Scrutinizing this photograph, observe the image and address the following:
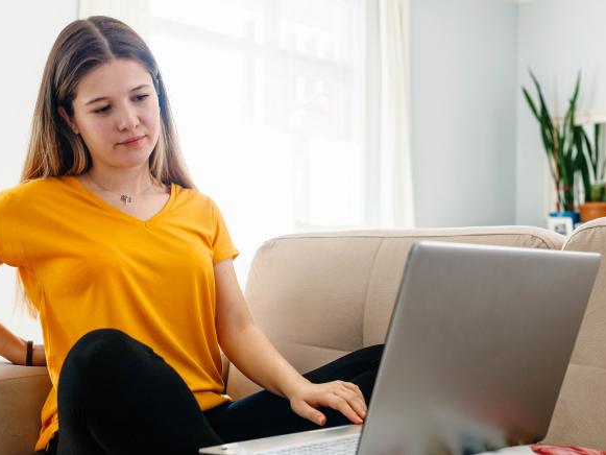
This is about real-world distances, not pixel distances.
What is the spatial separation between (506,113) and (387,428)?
4965mm

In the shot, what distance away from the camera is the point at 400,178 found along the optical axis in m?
4.48

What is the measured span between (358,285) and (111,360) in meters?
0.67

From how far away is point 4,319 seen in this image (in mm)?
2770

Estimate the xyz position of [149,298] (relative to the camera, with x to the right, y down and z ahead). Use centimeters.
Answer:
(-27, 12, 127)

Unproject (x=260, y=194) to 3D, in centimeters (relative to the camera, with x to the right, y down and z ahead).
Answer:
(-22, -17, 375)

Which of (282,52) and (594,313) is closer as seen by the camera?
(594,313)

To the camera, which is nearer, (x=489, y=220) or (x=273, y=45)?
(x=273, y=45)

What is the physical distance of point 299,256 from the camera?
1.62 metres

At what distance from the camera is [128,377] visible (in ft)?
2.97

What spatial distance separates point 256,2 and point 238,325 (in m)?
2.73

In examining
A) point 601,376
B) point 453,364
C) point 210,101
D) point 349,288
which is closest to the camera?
point 453,364

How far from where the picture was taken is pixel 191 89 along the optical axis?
345 centimetres

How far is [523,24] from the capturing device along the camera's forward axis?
549cm

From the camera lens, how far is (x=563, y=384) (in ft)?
3.93

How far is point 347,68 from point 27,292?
3.27 m

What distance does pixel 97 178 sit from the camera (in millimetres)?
1351

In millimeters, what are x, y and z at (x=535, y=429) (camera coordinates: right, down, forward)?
(300, 261, 975)

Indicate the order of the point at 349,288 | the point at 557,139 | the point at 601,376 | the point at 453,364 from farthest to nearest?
1. the point at 557,139
2. the point at 349,288
3. the point at 601,376
4. the point at 453,364

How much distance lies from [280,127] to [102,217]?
2628 millimetres

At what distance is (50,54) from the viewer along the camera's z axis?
51.0 inches

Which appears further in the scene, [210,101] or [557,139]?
[557,139]

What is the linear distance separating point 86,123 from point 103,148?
0.17ft
